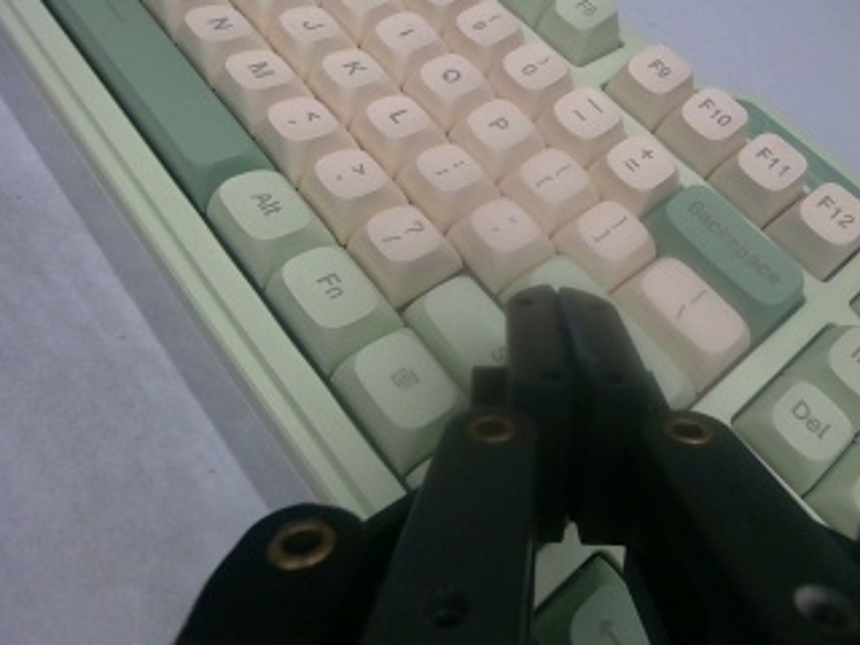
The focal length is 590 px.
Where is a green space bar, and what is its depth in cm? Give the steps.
Pixel: (200, 141)
Edge pixels: (126, 108), (188, 62)
Apparent size = √((188 − 126)² + (108 − 62)²) = 77 px
True size ≈ 1.7 cm
Depth = focal length × true size / apparent size = 590 × 1.7 / 77 = 13.0 cm
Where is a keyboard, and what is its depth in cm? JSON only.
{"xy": [380, 162], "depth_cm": 13.2}
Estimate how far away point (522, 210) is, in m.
0.127
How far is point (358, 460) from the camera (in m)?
0.102
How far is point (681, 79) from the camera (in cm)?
14.9
